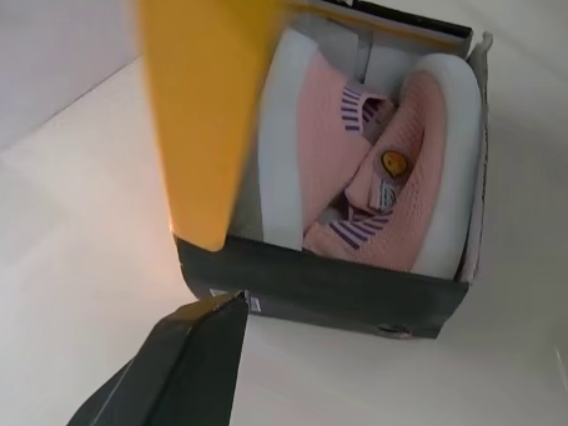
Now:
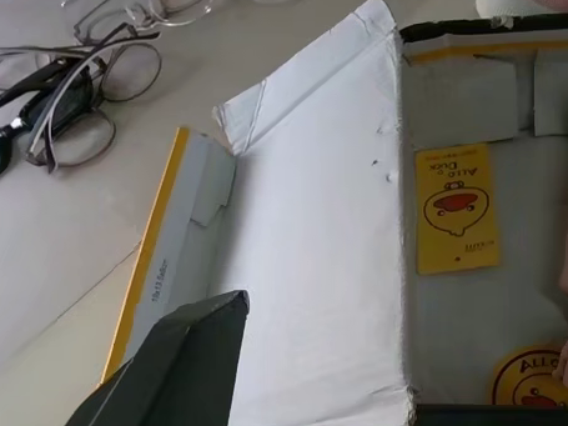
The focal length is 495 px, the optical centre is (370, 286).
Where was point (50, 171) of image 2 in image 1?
out of view
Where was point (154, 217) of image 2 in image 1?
out of view
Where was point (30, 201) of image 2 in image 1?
out of view
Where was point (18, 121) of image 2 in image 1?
out of view
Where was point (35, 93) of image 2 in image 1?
out of view
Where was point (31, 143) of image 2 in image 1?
out of view
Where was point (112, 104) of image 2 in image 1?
out of view
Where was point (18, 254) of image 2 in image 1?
out of view
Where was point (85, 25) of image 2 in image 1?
out of view
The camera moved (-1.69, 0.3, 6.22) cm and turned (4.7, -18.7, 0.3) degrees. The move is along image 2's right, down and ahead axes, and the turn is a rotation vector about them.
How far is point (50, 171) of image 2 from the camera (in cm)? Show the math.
In image 1: out of view, so can't triangulate
Estimated depth ≈ 32.5 cm
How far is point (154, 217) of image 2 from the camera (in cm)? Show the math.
In image 1: out of view, so can't triangulate
Estimated depth ≈ 24.2 cm
